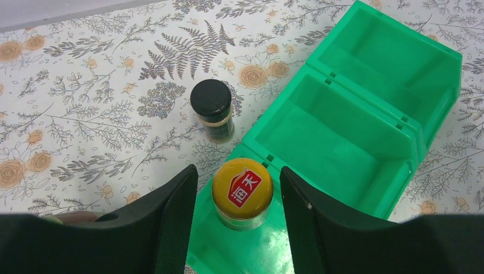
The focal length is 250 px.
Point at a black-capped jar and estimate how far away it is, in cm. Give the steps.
Pixel: (210, 96)
Edge pixels: (199, 118), (231, 102)
Apparent size = sqrt((231 - 199)^2 + (118 - 102)^2) = 36 px
Actual size ≈ 3.5 cm
Depth = focal length * actual size / apparent size = 250 * 3.5 / 36 = 24.3 cm
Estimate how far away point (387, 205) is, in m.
0.270
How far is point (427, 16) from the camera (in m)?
0.399
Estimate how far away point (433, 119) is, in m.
0.296
